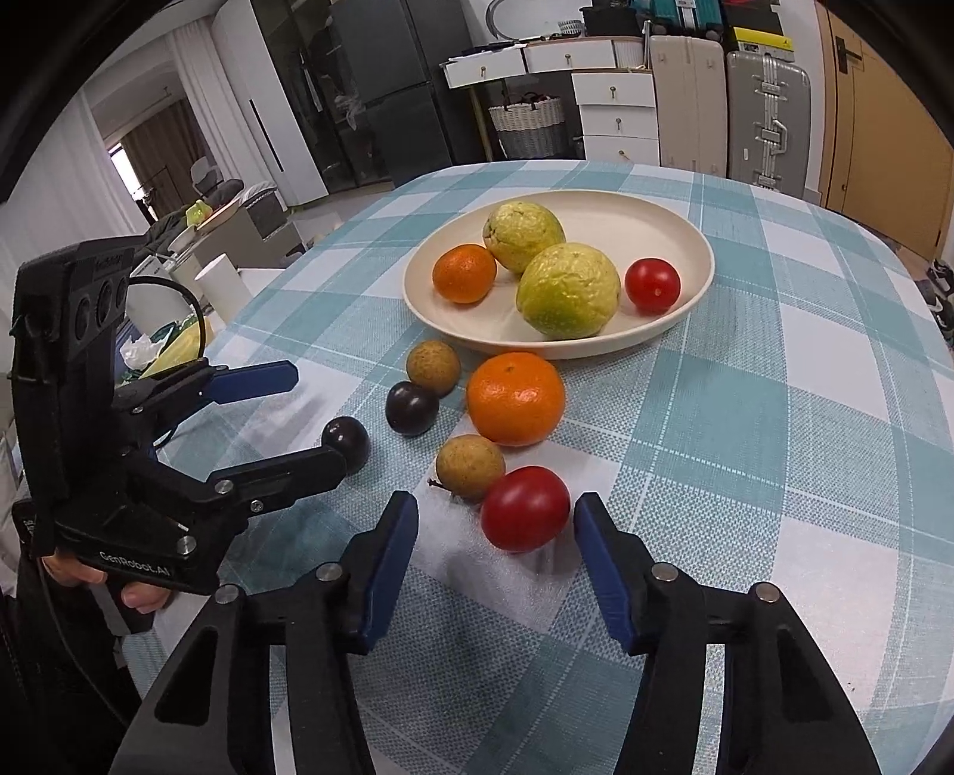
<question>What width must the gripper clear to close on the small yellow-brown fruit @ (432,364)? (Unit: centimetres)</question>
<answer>Just about 2.7 centimetres.</answer>
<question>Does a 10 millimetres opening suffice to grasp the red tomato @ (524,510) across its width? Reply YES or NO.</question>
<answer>NO</answer>
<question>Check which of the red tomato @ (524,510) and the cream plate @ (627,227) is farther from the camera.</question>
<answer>The cream plate, it's more distant.</answer>
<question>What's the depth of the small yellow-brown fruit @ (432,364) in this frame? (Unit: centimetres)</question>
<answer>I'd estimate 16.7 centimetres.</answer>
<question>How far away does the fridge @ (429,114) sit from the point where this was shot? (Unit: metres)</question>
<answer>It's roughly 1.430 metres from the lens.</answer>
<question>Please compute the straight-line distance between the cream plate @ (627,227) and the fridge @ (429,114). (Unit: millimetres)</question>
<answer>About 1917 millimetres apart.</answer>
